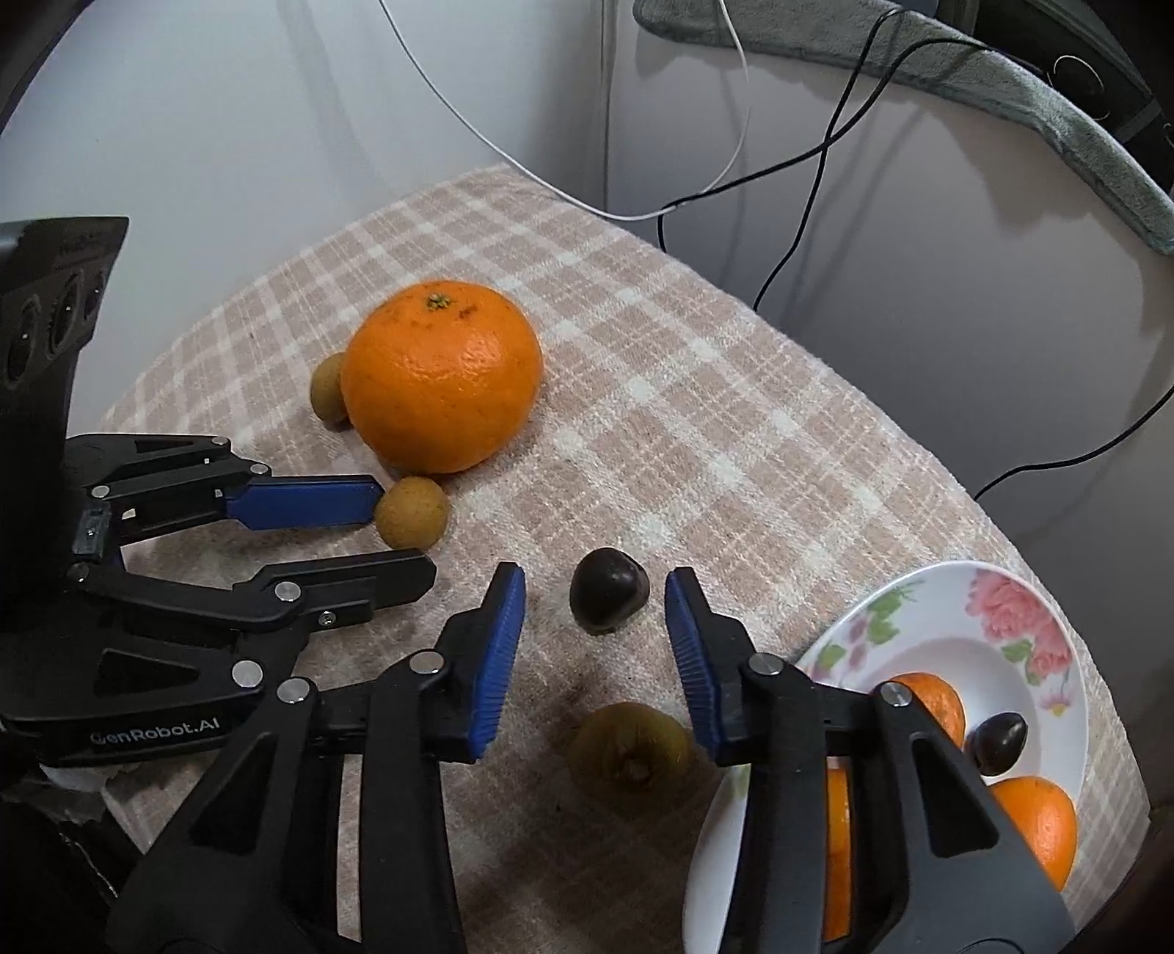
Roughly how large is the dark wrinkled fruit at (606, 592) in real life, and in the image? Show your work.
True size ≈ 2.2 cm
Endpoints: (579, 564), (631, 617)
Apparent size = √((631 − 579)² + (617 − 564)²) = 74 px
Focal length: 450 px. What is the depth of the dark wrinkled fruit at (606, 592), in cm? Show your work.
Depth = focal length × true size ÷ apparent size = 450 × 2.2 ÷ 74 = 13.4 cm
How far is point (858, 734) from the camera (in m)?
0.061
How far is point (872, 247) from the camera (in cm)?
25.7
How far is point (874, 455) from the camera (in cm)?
17.1
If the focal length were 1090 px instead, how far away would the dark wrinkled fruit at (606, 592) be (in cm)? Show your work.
Depth = focal length × true size ÷ apparent size = 1090 × 2.2 ÷ 74 = 32.4 cm
